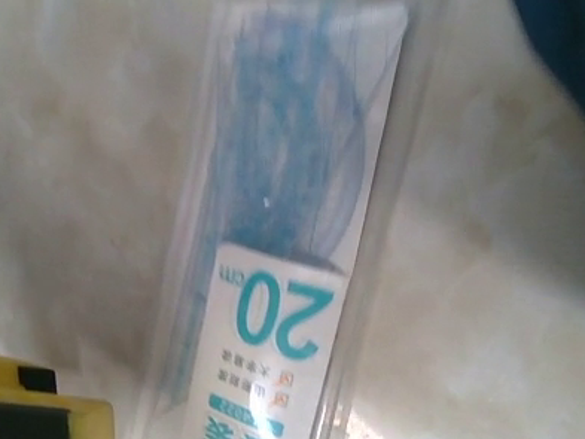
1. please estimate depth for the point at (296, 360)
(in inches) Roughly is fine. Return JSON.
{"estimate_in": 8}
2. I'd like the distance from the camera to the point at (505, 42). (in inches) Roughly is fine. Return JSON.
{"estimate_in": 7}
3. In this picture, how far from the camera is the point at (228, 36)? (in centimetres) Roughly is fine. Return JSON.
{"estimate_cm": 22}
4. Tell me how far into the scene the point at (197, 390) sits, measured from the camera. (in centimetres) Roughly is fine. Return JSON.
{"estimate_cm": 21}
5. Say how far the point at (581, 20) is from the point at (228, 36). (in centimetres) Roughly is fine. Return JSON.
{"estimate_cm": 12}
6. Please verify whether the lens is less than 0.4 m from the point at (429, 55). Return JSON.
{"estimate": true}
